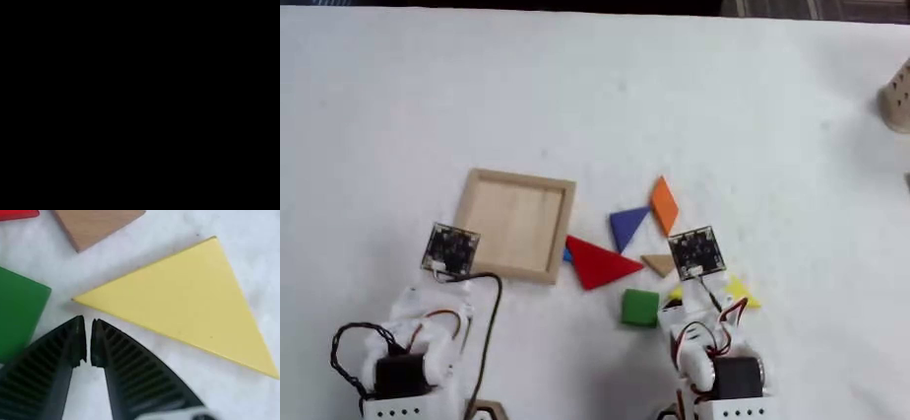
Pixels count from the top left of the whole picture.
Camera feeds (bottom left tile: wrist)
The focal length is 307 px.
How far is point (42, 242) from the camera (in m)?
0.14
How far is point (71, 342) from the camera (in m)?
0.11
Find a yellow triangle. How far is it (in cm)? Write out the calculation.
Position in the image: (189, 303)
Opposite edges: (175, 339), (215, 236)
Span in pixels = sqrt((215 - 175)**2 + (339 - 236)**2) = 110 px
Real span ~ 4.9 cm
Depth = focal length * real span / span in pixels = 307 * 4.9 / 110 = 13.7 cm
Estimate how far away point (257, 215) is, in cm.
14.5
